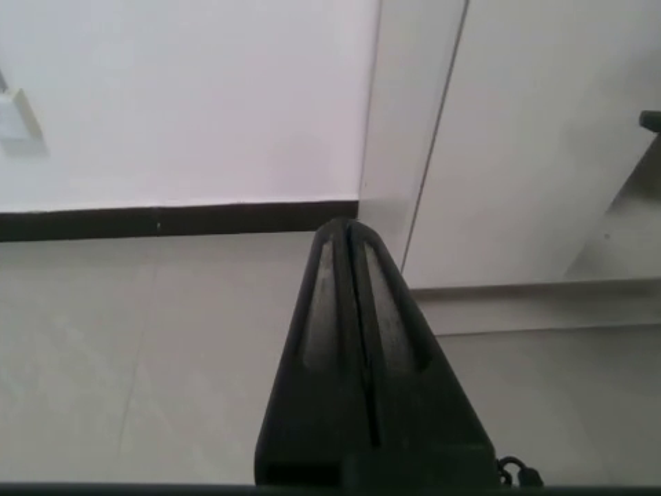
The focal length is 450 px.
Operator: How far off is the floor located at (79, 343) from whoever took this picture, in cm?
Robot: ~58.5 cm
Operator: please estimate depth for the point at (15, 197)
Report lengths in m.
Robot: ~0.631 m
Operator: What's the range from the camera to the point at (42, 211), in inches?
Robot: ~25.6 in
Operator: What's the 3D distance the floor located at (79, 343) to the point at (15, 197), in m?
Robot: ~0.241 m
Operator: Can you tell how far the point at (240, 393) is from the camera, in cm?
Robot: ~55.9 cm
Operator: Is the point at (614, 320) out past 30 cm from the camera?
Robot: yes
